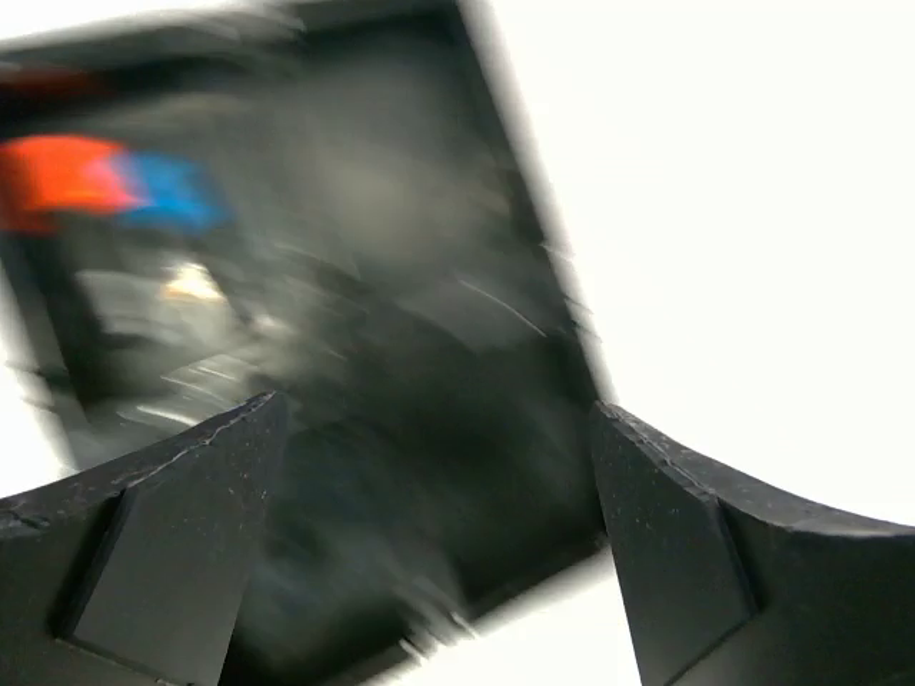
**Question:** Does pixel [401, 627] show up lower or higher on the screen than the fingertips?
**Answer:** Pixel [401, 627] is lower in the image.

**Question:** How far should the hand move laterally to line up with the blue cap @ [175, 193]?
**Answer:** The arm's lateral step to align the jaws with the blue cap @ [175, 193] is 5.6 inches to the left.

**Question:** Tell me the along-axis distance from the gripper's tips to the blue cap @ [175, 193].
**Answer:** Along where the gripper points, the separation between its tips and the blue cap @ [175, 193] is 6.4 inches.

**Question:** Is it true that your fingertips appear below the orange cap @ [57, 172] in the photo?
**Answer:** Yes.

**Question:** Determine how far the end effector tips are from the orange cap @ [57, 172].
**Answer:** The straight-line distance between the gripper tips and the orange cap @ [57, 172] is 9.8 inches.

